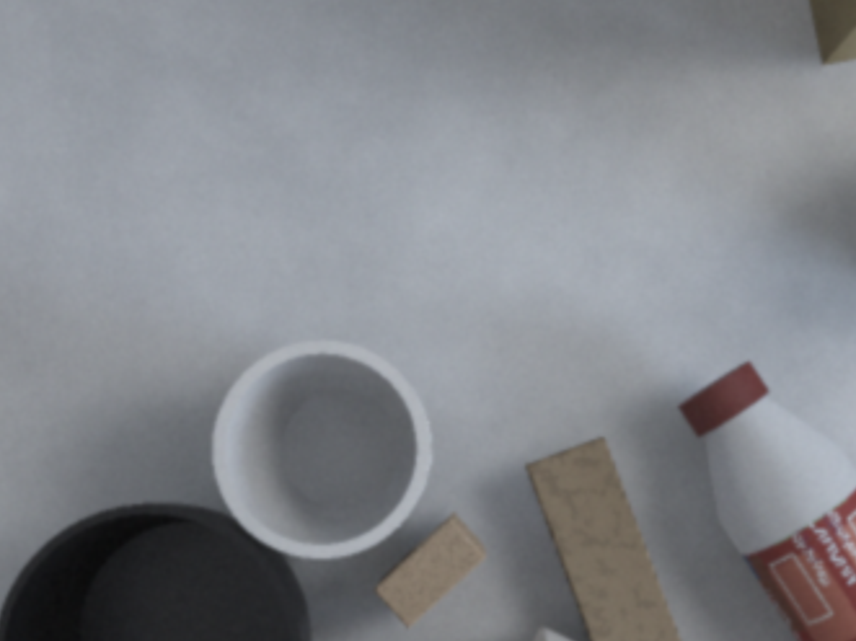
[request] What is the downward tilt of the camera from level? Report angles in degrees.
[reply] 85
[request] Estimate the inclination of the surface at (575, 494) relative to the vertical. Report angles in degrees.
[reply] 90
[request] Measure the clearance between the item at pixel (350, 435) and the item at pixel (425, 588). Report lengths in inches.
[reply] 0.4
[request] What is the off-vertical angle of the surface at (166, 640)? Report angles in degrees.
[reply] 90
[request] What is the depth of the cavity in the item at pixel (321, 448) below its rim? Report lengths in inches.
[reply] 2.8
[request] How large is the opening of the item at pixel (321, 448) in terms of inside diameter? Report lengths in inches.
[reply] 2.4
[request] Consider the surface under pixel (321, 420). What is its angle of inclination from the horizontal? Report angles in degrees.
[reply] 0
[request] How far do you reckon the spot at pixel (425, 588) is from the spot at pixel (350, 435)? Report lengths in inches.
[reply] 3.3
